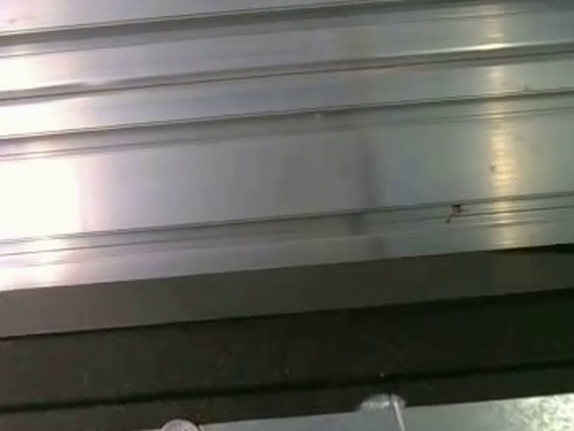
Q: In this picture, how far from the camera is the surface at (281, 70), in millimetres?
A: about 247 mm
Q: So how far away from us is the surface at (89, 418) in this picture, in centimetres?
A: about 7.0 cm
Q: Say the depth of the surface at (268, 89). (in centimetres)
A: about 24.7 cm
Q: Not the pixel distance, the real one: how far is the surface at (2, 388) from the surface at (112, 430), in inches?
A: about 0.5 in
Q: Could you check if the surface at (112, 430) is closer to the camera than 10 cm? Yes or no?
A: yes
